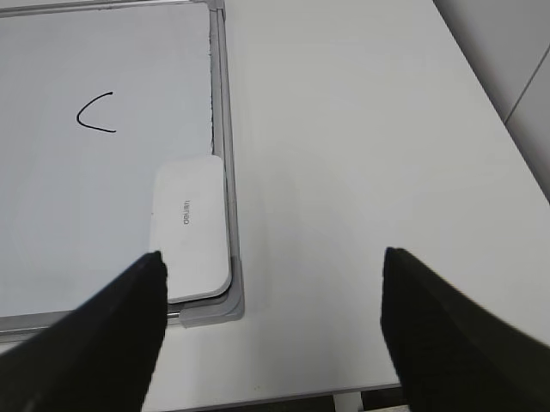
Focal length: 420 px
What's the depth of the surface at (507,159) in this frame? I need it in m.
~0.411 m.
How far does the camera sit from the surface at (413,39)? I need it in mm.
~522 mm.
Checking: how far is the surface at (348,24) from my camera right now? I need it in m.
~0.543 m.
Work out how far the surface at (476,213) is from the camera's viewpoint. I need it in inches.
~14.8 in.
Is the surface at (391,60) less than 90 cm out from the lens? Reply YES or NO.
YES.
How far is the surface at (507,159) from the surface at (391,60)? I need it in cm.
~17.6 cm.
